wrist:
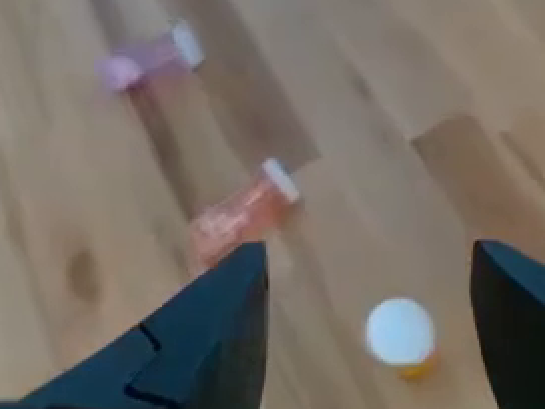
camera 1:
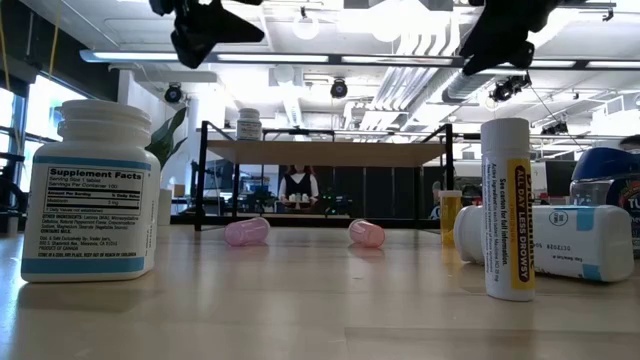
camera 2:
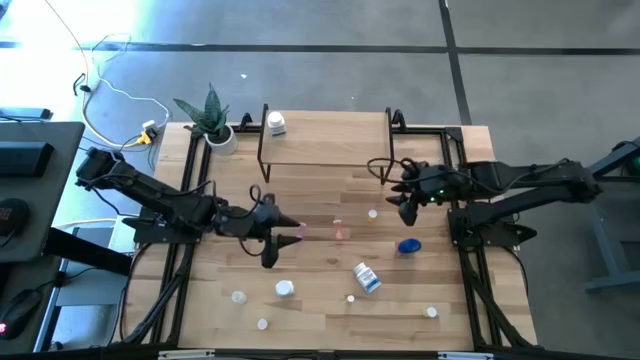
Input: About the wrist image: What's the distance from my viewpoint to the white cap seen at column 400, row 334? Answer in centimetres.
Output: 25.6 cm
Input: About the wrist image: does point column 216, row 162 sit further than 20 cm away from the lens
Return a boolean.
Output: true
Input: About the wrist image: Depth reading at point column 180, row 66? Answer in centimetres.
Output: 41.2 cm
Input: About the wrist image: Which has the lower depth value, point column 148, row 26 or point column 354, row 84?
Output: point column 354, row 84
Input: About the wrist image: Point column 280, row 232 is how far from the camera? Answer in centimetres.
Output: 35.4 cm
